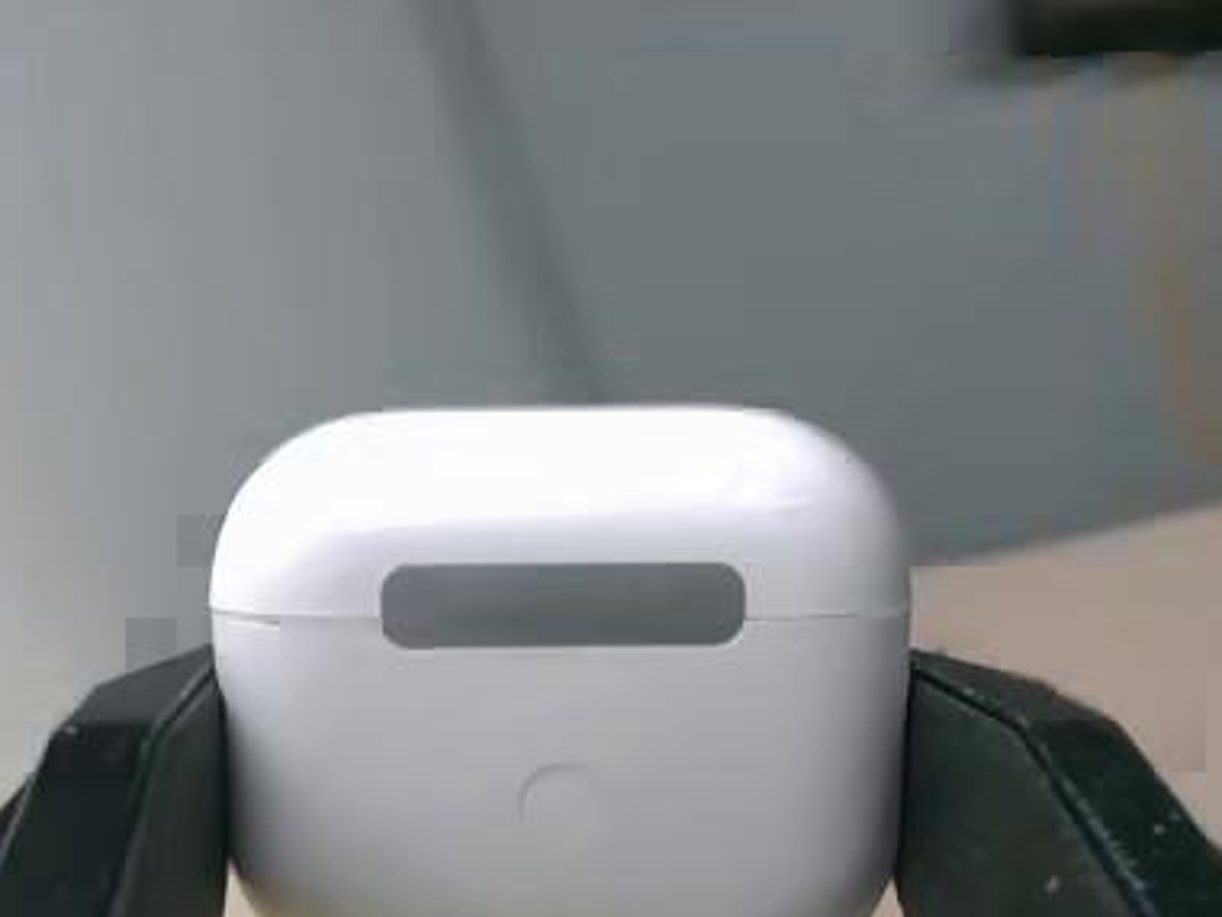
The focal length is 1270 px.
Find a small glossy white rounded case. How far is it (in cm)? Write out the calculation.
Pixel: (557, 664)
Opposite edges: (223, 698), (902, 698)
Span in the image = 902 − 223 = 679 px
Physical span ≈ 4.7 cm
Distance = focal length × physical span / span in the image = 1270 × 4.7 / 679 = 8.8 cm
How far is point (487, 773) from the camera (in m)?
0.09
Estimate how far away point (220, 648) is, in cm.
9.0
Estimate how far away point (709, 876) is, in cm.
8.7
